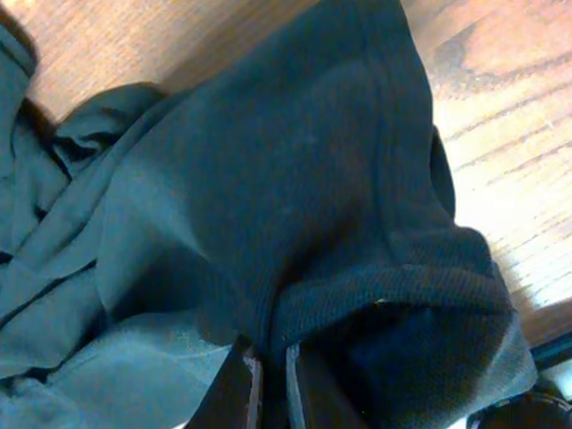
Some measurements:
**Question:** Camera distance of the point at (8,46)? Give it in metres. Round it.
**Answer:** The camera is 0.29 metres from the point at (8,46).

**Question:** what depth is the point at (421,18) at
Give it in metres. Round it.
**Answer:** Roughly 0.26 metres.

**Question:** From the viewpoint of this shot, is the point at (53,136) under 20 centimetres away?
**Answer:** no

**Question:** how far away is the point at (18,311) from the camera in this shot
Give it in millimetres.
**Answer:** About 344 millimetres from the camera.

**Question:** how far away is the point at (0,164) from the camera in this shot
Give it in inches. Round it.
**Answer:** I'd estimate 12 inches.

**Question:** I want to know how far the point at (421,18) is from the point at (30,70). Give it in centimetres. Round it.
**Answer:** Looks like 27 centimetres.

